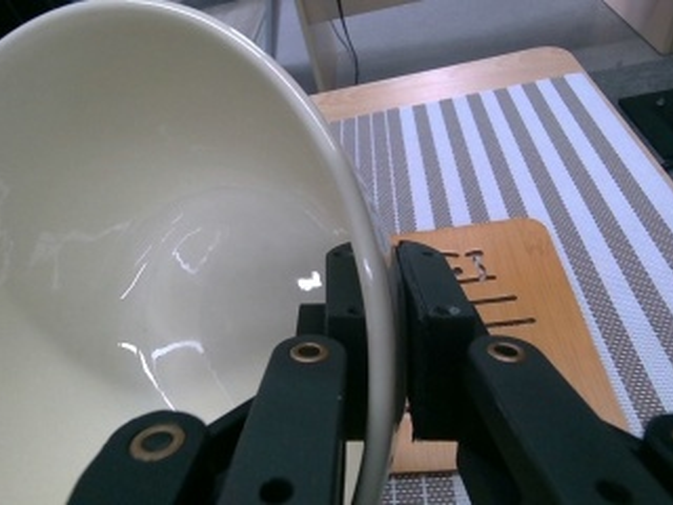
Input: Depth-wise, how much farther is point (152, 165) than point (314, 388)? Give it in millimetres.
Output: Roughly 102 millimetres farther from the camera.
Input: I need to know which is nearer the camera, point (198, 243) or point (362, 154).
Output: Pretty sure it's point (198, 243).
Input: Judging by depth only, is point (646, 415) nearer to the viewer than point (451, 81)?
Output: yes
